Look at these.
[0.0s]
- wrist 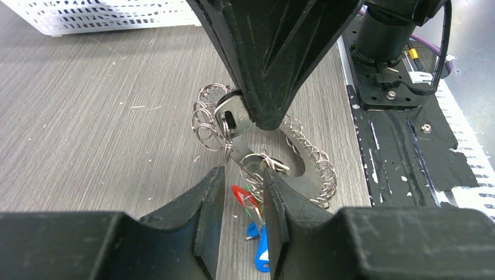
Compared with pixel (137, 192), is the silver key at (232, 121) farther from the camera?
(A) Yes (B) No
(B)
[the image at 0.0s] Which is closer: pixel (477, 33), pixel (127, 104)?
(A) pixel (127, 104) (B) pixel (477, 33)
(A)
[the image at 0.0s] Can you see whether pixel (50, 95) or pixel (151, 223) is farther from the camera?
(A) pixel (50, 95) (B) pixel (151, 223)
(A)
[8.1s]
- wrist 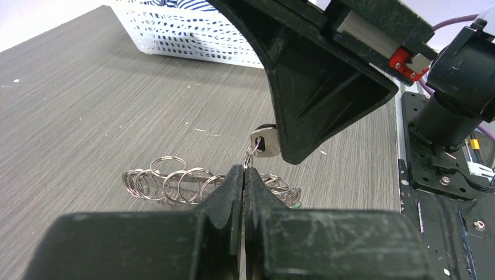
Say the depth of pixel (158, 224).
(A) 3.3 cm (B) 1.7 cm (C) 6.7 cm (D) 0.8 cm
(A)
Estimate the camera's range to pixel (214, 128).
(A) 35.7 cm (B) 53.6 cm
(A)
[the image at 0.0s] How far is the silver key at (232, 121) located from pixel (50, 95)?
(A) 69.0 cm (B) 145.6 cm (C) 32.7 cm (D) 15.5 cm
(C)
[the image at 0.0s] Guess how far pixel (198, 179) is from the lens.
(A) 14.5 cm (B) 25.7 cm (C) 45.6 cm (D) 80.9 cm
(B)
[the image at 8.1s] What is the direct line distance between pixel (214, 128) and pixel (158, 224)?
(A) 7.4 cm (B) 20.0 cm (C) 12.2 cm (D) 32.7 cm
(D)
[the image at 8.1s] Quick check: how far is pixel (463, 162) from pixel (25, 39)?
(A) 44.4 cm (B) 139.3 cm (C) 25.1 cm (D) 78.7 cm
(D)
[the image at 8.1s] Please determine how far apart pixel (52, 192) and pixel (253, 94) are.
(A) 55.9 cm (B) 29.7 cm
(B)
